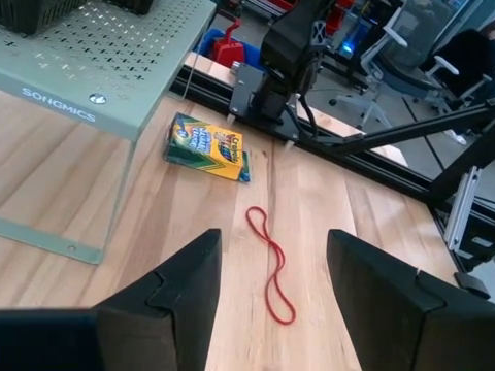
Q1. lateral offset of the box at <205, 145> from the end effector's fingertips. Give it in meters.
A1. 0.064 m left

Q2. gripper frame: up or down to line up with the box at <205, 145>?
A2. Down

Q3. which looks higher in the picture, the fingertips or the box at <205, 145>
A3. The box at <205, 145>

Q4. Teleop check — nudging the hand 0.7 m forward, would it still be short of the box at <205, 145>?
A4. No

